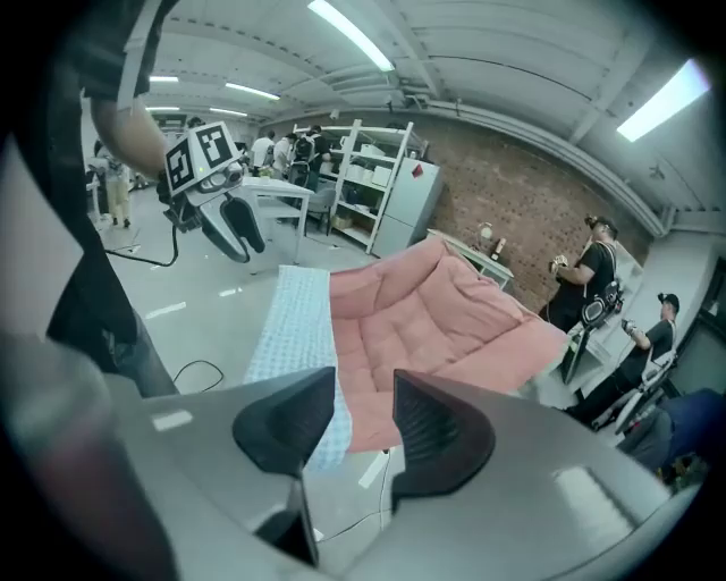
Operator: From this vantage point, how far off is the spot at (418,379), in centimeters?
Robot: 8.7 cm
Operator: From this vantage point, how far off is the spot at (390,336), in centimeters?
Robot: 64.3 cm
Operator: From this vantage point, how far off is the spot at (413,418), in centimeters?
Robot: 8.4 cm
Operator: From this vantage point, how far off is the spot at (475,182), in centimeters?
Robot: 203.6 cm
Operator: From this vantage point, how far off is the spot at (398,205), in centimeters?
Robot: 226.2 cm
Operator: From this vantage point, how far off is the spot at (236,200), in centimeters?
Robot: 20.0 cm
